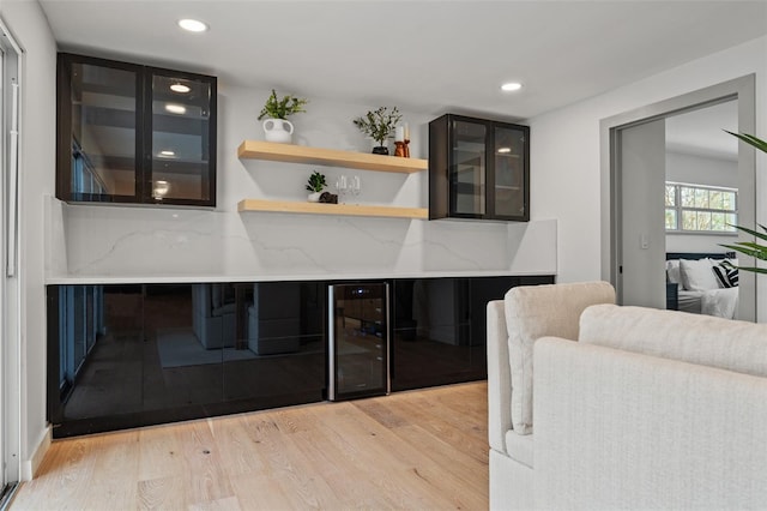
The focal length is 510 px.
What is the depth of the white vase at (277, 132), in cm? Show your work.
Opposite edges: (262, 129), (293, 129)
True size ≈ 22.9 cm
Apparent size = 293 − 262 = 31 px
Depth = focal length × true size / apparent size = 510 × 22.9 / 31 = 376.7 cm
